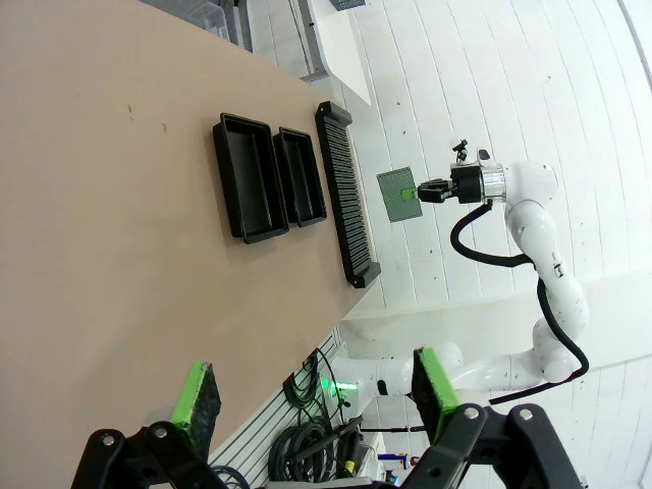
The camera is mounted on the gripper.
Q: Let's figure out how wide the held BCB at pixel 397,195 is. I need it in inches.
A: 2.9
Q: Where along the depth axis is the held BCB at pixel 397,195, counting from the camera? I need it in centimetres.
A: 80.6
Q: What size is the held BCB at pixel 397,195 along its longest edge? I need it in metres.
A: 0.115
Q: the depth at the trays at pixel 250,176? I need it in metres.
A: 0.579
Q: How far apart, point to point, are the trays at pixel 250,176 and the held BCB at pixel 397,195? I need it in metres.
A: 0.363
